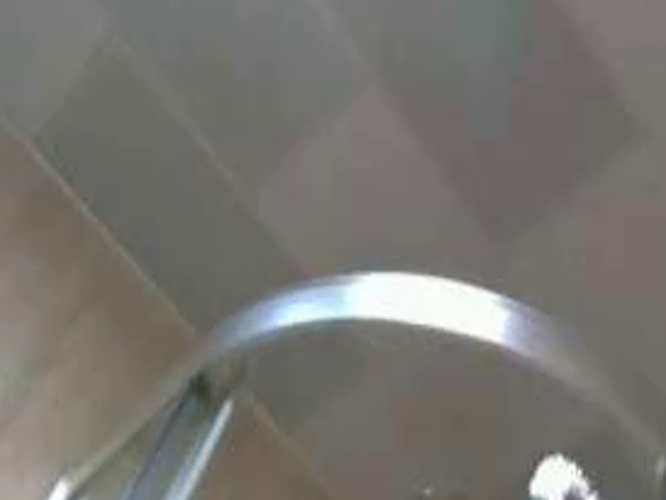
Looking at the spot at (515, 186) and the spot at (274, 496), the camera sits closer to the spot at (515, 186).
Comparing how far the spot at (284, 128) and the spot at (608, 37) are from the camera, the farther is the spot at (284, 128).
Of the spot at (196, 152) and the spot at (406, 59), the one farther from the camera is the spot at (196, 152).
